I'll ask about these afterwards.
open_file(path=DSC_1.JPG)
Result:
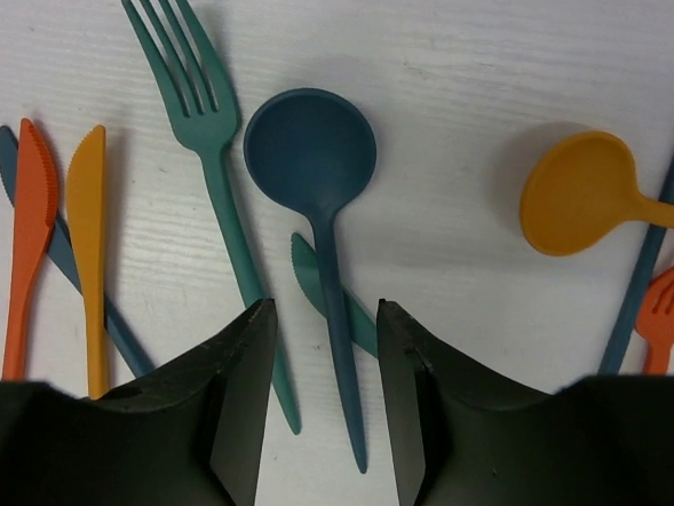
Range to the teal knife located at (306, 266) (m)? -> 0.168
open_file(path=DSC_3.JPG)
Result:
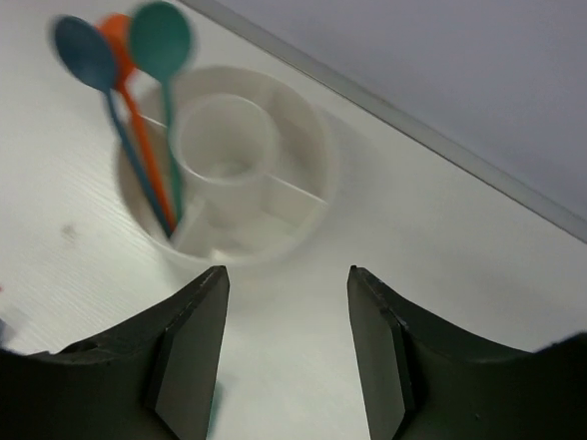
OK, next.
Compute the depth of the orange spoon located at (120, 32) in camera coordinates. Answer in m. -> 0.205
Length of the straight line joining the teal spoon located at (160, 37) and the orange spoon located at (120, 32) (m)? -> 0.021
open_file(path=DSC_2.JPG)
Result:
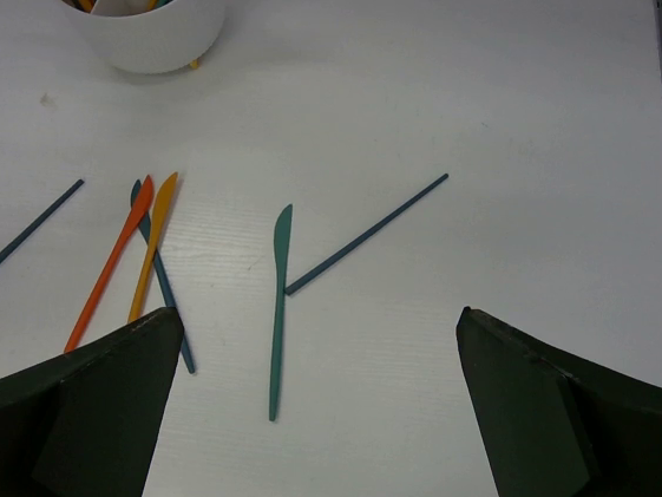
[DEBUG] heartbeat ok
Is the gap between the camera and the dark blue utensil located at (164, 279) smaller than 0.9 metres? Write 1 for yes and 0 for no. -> 1
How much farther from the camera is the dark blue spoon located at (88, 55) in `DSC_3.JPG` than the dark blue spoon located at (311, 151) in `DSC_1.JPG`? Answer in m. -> 0.066
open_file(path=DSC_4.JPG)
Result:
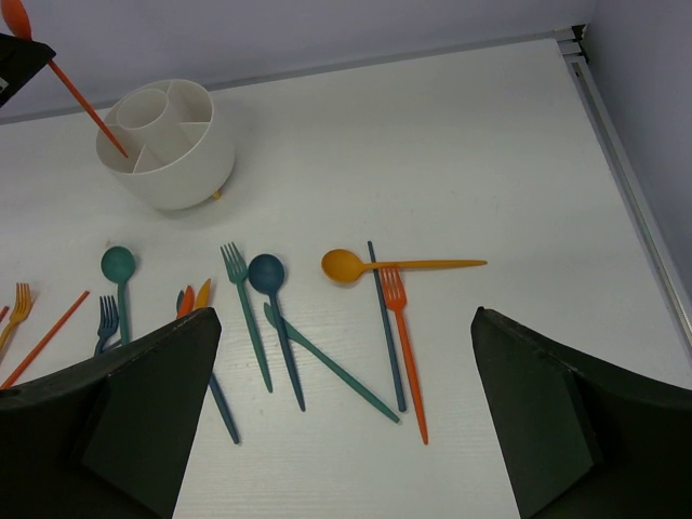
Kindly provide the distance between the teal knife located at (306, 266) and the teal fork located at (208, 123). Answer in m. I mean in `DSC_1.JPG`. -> 0.061
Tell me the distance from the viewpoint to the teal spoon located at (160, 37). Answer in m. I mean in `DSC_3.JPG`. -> 0.209
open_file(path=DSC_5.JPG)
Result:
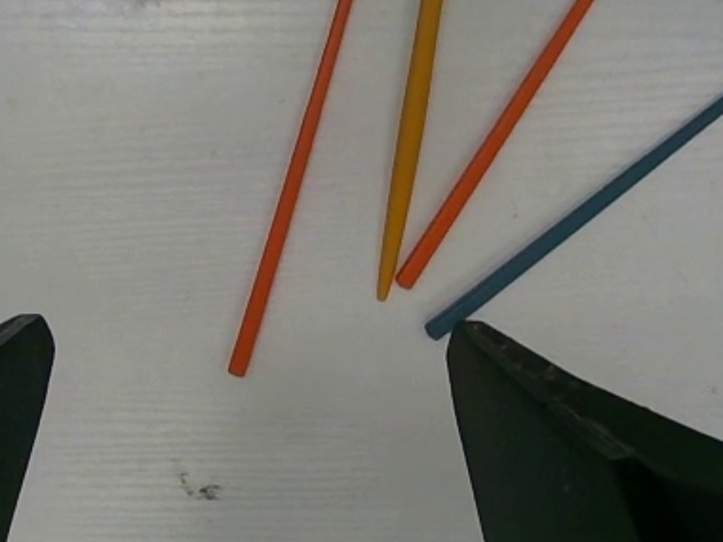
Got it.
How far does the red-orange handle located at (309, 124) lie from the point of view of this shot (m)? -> 0.266
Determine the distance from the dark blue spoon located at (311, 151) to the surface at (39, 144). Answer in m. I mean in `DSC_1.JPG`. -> 0.094
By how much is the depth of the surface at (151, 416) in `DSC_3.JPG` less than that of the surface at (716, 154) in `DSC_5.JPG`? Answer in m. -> 0.214
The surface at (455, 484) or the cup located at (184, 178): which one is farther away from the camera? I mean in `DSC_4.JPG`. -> cup located at (184, 178)
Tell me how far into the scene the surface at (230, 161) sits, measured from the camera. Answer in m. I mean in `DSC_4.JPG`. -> 0.534
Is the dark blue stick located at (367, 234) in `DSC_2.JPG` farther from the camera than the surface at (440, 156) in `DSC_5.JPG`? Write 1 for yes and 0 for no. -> 1
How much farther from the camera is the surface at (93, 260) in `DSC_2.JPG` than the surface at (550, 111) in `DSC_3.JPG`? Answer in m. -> 0.086
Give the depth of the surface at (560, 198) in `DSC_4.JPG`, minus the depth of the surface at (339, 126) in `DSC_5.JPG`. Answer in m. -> 0.202
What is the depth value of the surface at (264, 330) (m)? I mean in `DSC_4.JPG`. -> 0.457
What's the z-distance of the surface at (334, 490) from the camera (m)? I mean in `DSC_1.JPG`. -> 0.222
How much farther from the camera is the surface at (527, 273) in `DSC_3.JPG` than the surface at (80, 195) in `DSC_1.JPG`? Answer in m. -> 0.204
